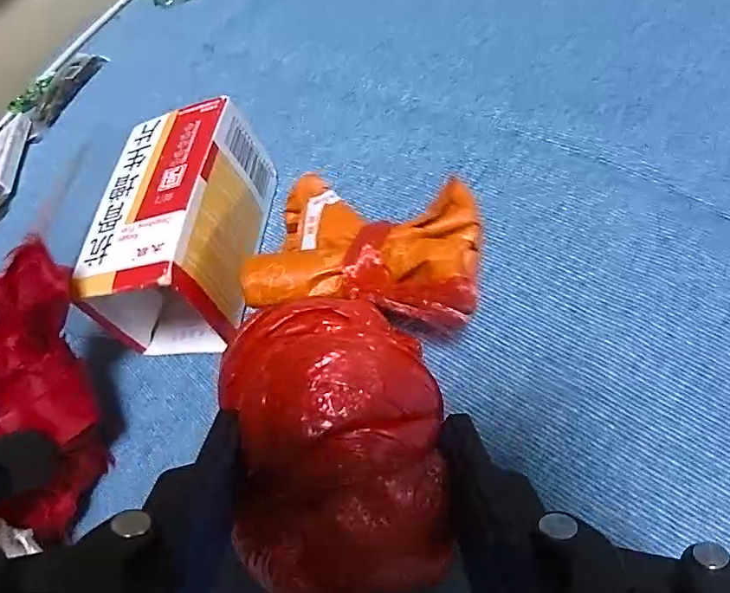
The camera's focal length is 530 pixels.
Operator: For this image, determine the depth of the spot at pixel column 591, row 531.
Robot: roughly 7.4 cm
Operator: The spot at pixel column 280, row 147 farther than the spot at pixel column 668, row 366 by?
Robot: roughly 10.1 cm
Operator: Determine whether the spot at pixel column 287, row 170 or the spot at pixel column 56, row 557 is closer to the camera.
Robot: the spot at pixel column 56, row 557
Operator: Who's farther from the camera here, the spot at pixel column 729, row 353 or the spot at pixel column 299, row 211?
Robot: the spot at pixel column 299, row 211
